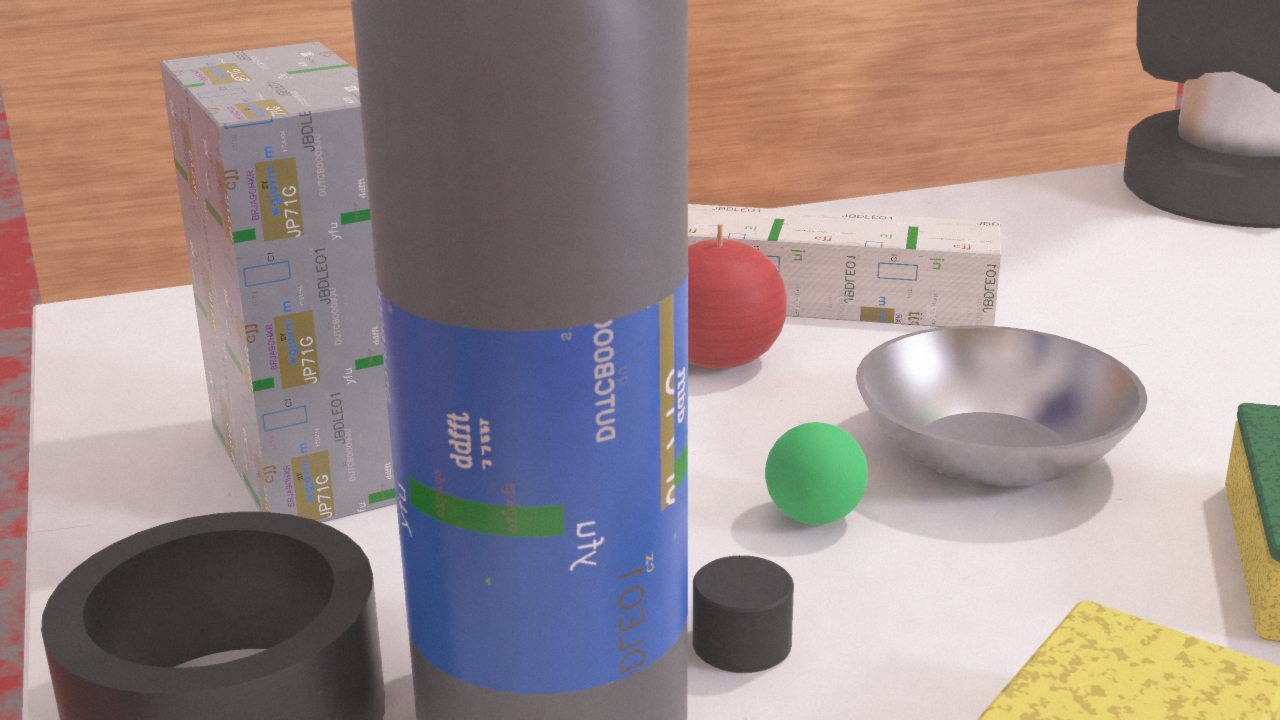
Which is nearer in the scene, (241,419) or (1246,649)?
(1246,649)

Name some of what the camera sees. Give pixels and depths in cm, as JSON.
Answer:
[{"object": "ball", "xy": [816, 473], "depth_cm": 58.7}, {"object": "cylinder", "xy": [742, 613], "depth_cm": 51.3}]

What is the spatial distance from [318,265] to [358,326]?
0.099 feet

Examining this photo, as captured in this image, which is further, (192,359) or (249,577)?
(192,359)

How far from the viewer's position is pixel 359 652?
0.477 metres

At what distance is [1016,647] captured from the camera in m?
0.536

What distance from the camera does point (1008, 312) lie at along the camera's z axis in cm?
79.5

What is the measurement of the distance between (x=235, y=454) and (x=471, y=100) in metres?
0.316

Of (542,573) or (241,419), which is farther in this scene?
(241,419)

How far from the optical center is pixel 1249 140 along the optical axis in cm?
90.5

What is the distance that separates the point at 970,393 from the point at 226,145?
1.110 feet

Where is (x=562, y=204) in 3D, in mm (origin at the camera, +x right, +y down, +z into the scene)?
(-19, -39, 389)

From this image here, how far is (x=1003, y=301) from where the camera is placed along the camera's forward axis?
808mm

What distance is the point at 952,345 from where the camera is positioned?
2.281 ft

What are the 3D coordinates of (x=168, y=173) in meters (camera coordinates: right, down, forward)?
(-0.312, -0.123, 1.032)

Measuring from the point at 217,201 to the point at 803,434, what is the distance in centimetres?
23.4

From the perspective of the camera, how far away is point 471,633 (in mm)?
447

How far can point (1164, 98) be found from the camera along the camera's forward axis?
1.269 m
